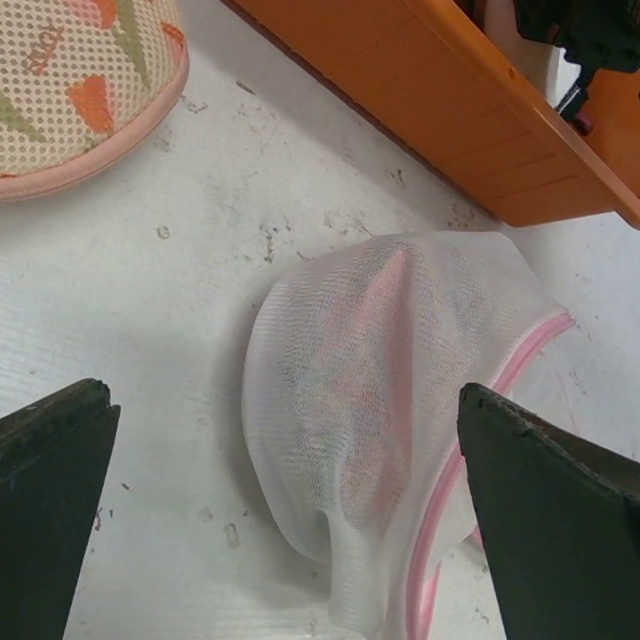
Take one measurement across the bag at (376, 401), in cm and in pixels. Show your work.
Physical span: about 15.8 cm
Edges: (305, 555), (455, 232)
Apparent span = sqrt((455 - 305)^2 + (555 - 232)^2) = 356 px
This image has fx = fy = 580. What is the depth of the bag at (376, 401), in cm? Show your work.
Depth = focal length * physical span / apparent span = 580 * 15.8 / 356 = 25.7 cm
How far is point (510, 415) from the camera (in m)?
0.113
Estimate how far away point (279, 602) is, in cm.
27.1
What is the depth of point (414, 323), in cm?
23.7
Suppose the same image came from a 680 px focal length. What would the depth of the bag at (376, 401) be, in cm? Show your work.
Depth = focal length * physical span / apparent span = 680 * 15.8 / 356 = 30.2 cm
